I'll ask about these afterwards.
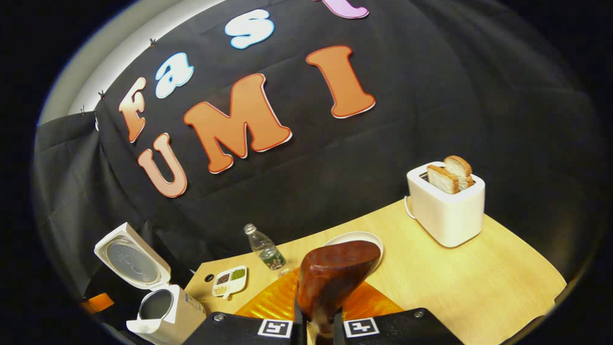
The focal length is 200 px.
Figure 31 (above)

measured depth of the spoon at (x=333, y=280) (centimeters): 6.6
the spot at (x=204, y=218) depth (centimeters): 85.4
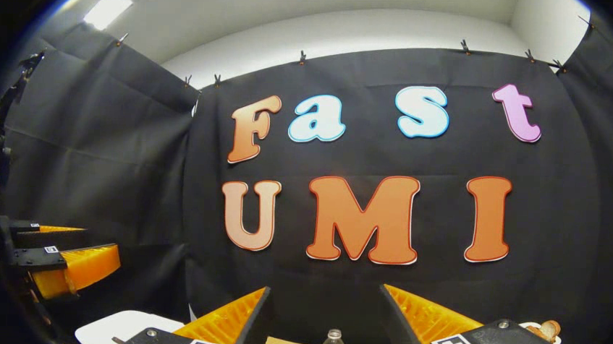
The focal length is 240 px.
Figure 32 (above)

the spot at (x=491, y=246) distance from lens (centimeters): 54.7
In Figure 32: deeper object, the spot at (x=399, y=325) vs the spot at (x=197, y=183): spot at (x=197, y=183)
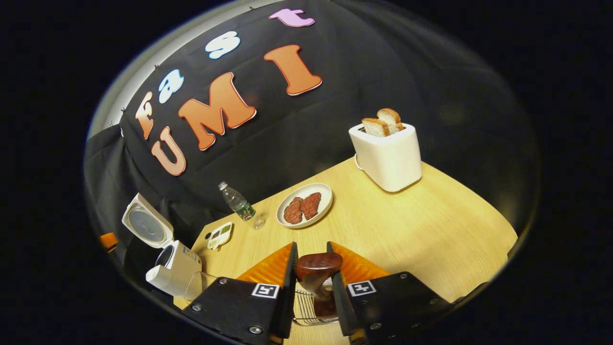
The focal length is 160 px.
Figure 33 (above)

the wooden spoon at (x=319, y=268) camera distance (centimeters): 8.3
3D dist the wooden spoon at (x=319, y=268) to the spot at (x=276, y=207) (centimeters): 56.9
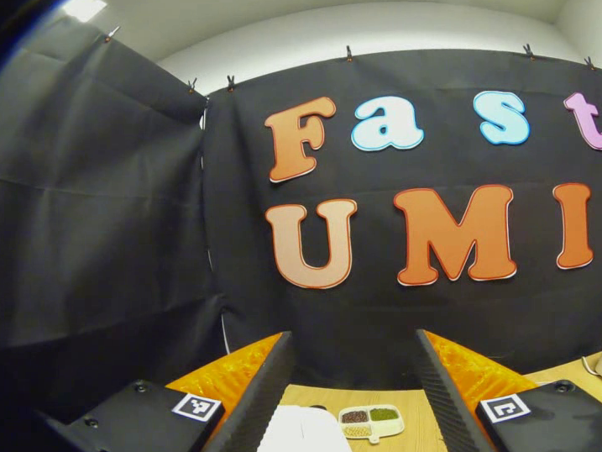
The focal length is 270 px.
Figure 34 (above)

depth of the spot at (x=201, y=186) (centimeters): 115.7
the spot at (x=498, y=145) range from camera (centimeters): 66.6
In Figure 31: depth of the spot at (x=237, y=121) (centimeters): 69.4
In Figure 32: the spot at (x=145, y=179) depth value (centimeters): 96.4
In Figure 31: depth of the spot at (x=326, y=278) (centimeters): 6.6
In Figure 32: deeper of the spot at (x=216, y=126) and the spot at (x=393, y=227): spot at (x=216, y=126)
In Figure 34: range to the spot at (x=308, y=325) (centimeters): 91.5
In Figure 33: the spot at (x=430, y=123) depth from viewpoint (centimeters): 62.0
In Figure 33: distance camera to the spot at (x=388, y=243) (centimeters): 24.9
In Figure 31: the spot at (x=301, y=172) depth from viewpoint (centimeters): 75.2
